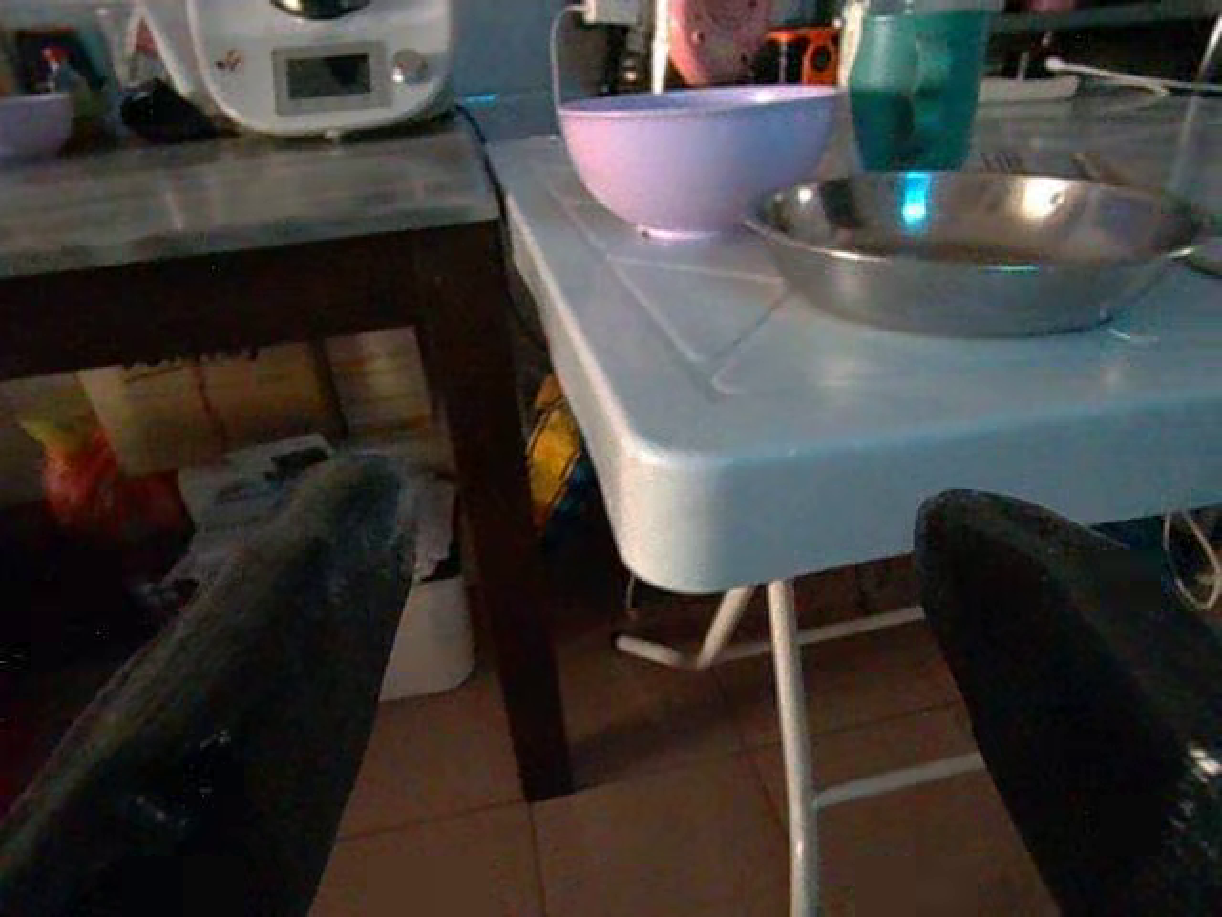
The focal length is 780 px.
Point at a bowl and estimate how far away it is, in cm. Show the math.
Location: (680, 163)
Edge pixels: (578, 172), (821, 154)
Size in the image = √((821 - 578)² + (172 - 154)²) = 244 px
Physical size ≈ 12.3 cm
Distance from the camera = focal length × physical size / size in the image = 780 × 12.3 / 244 = 39.3 cm
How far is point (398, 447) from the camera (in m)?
1.172
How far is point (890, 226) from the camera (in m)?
0.347
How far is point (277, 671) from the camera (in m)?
0.064
